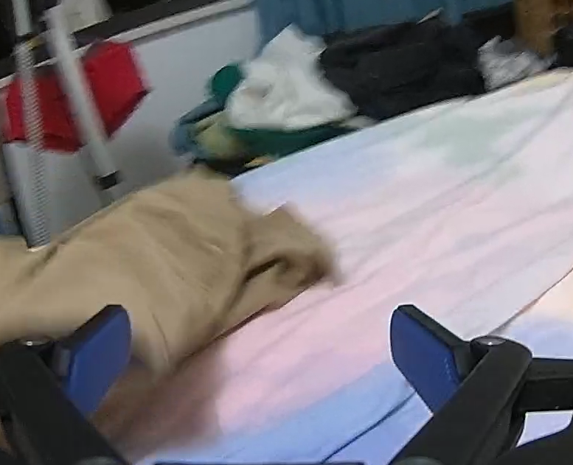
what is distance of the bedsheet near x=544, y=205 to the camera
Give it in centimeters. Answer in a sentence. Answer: The range from the camera to the bedsheet near x=544, y=205 is 44.4 centimeters.
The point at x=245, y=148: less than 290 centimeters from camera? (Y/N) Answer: Y.
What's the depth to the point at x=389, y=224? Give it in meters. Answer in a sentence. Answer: The point at x=389, y=224 is at a depth of 0.485 meters.
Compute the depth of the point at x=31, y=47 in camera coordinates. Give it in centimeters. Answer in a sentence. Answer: The point at x=31, y=47 lies at roughly 107.4 centimeters from the camera.
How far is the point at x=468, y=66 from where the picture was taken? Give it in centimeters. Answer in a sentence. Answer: From the lens, the point at x=468, y=66 is about 119.9 centimeters away.
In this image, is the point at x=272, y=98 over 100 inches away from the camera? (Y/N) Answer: N.
